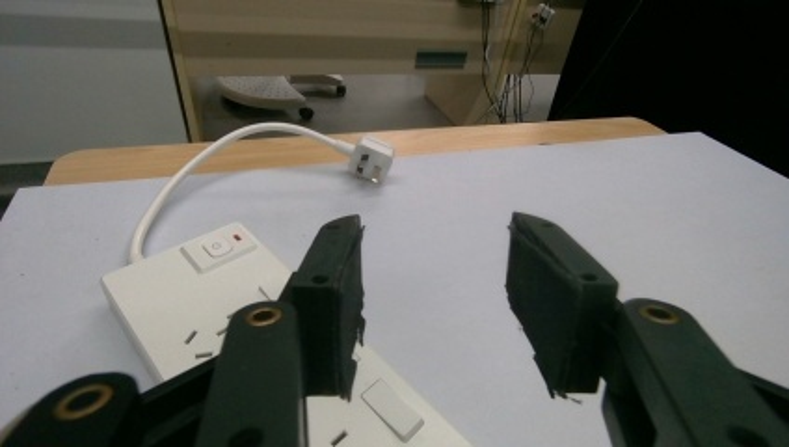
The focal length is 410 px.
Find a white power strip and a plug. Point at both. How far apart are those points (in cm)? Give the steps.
White power strip: at (175, 293), depth ≈ 22.3 cm
Plug: at (373, 153), depth ≈ 35.6 cm
Difference in the image plane ≈ 14.4 cm
Depth difference = 35.6 - 22.3 = 13.3 cm
Total distance = √(difference in the image plane² + depth difference²) = √(14.4² + 13.3²) = 19.6 cm
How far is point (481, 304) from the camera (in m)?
0.28
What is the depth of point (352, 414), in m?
0.18
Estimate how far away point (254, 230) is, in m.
0.31
